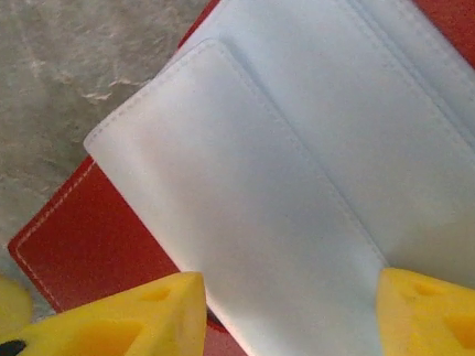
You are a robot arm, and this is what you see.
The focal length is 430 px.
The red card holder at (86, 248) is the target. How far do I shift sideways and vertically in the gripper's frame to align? It's 6.5 cm left and 2.2 cm down.
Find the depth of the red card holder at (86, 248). It's roughly 13.7 cm from the lens.
